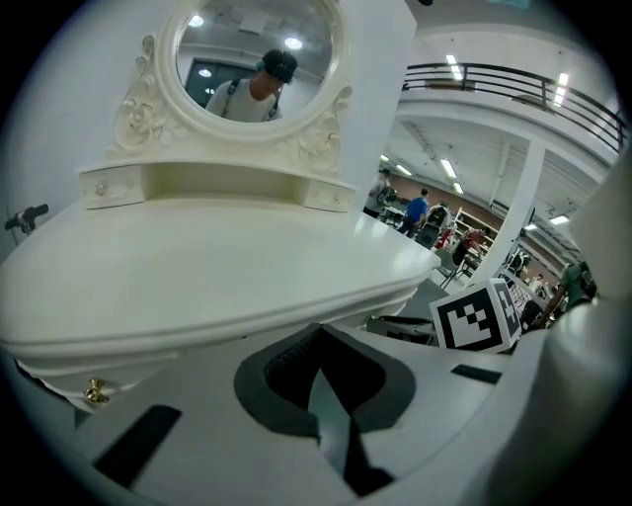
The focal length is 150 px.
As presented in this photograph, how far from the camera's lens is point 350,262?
0.663 feet

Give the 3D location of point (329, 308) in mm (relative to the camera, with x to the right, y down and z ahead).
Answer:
(11, 56, 136)

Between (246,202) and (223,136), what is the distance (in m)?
0.182

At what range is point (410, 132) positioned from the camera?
2441 mm

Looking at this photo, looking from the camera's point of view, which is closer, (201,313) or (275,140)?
(201,313)

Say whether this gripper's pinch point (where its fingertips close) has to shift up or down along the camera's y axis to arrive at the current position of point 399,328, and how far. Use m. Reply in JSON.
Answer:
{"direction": "down", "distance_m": 0.052}

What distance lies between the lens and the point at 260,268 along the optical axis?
144mm

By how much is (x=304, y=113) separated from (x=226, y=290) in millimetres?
481

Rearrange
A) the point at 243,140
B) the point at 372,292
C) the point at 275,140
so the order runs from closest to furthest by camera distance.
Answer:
the point at 372,292 < the point at 243,140 < the point at 275,140

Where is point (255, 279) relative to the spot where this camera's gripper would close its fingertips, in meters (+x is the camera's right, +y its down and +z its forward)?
(-0.065, -0.027, 0.019)

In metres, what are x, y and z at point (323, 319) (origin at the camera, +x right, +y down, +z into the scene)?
(0.006, 0.069, 0.141)

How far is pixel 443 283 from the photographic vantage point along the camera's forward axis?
218.0 cm

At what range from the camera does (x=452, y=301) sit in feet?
0.361

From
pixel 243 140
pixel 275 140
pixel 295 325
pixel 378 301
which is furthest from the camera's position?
pixel 275 140

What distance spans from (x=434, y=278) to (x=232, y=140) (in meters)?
3.407

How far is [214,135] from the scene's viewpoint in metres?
0.265

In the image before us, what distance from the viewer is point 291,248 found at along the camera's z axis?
0.642 ft

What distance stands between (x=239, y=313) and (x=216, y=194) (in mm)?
356

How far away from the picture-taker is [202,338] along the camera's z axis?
3.11 inches

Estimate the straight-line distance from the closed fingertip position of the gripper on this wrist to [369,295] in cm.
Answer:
7.5

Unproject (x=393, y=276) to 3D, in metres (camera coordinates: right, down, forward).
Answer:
(0.109, 0.037, 0.200)

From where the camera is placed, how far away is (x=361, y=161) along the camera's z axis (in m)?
0.578

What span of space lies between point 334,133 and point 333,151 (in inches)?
2.33

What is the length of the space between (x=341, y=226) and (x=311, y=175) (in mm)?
152

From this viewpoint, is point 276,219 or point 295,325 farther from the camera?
point 276,219

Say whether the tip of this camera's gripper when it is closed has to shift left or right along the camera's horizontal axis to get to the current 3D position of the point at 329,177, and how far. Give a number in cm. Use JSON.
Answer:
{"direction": "right", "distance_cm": 3.4}

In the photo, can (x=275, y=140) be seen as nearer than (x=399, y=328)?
No
